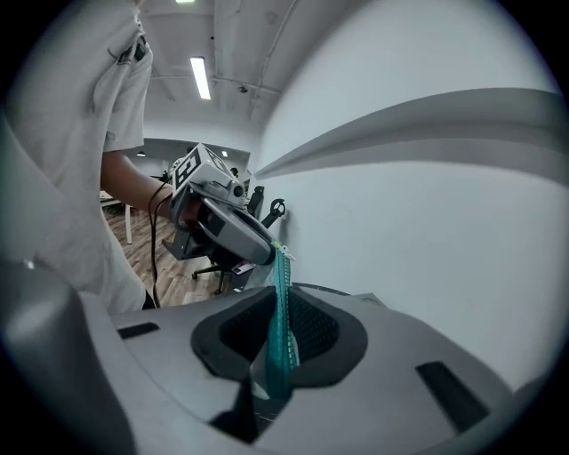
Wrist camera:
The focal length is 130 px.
The spot at 252,153 appears at a camera distance of 140.6 inches.
The spot at 295,155 has a depth from the camera of 49.6 inches.
The spot at 358,276 appears at a camera distance of 22.6 inches.
The distance between the lens and the spot at 208,195 is 5.8 inches.
The spot at 387,301 has a depth from the camera of 16.5 inches.
